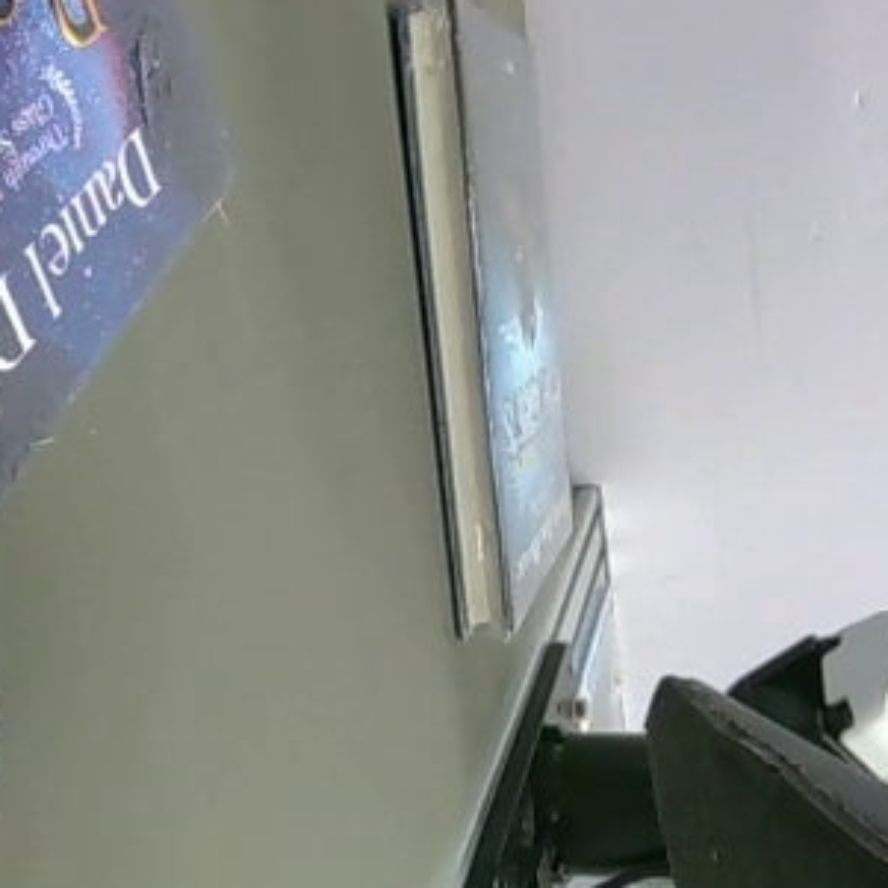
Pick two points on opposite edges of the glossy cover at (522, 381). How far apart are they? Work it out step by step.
Actual size ≈ 21.8 cm
Opposite edges: (491, 18), (540, 586)
Size in pixels = √((540 − 491)² + (586 − 18)²) = 570 px
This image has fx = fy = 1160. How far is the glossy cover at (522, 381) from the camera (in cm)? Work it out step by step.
Distance from the camera = focal length × actual size / size in pixels = 1160 × 21.8 / 570 = 44.4 cm
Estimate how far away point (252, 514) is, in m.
0.263
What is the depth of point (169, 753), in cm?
22.4
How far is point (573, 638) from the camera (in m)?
0.656
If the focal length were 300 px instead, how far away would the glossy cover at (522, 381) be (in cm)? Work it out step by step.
Distance from the camera = focal length × actual size / size in pixels = 300 × 21.8 / 570 = 11.5 cm
